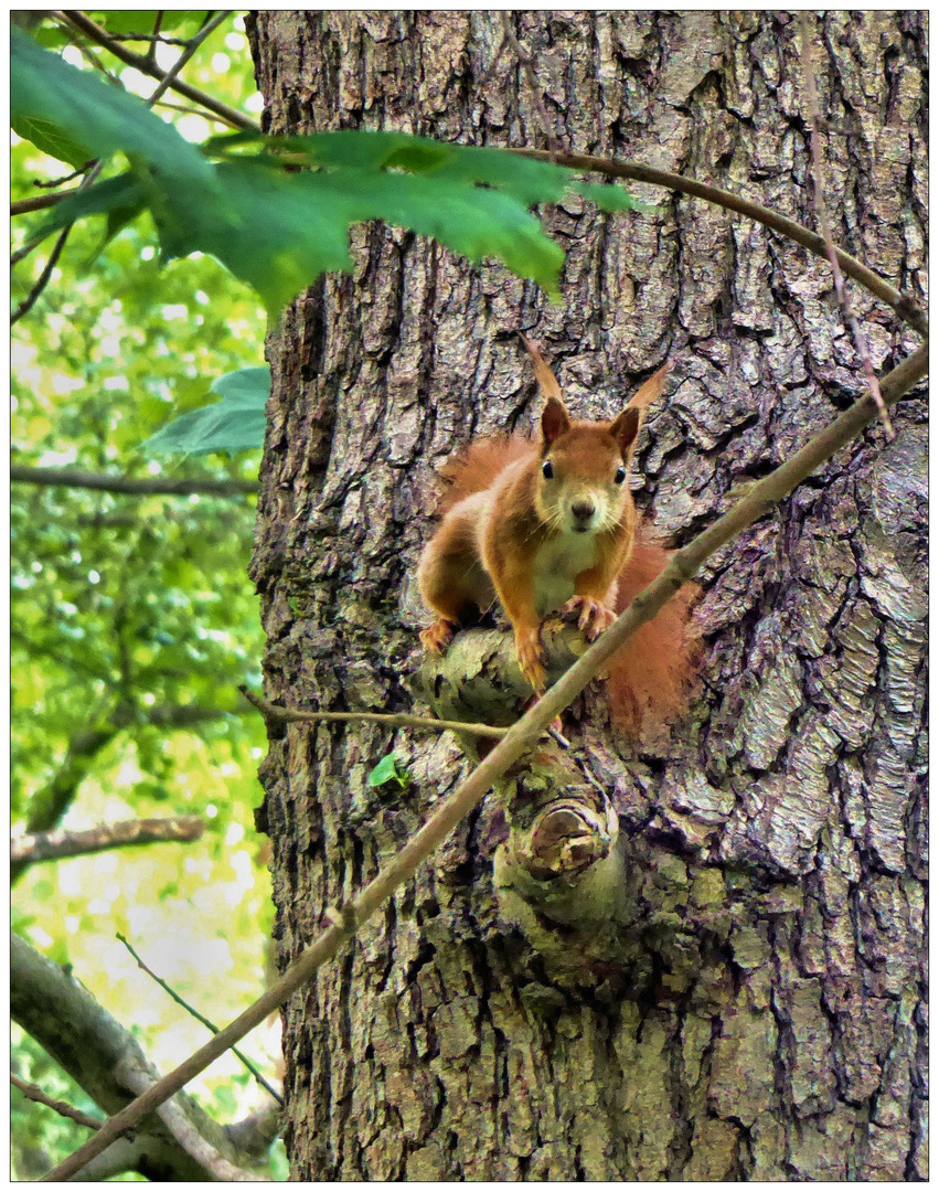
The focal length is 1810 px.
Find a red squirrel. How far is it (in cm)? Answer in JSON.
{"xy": [561, 547], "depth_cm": 102.3}
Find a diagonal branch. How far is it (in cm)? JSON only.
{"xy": [513, 745], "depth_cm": 75.6}
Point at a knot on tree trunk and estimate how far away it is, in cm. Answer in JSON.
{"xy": [491, 673], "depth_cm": 91.4}
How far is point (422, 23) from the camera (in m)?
1.101
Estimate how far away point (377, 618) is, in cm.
105.1
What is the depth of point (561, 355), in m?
1.043
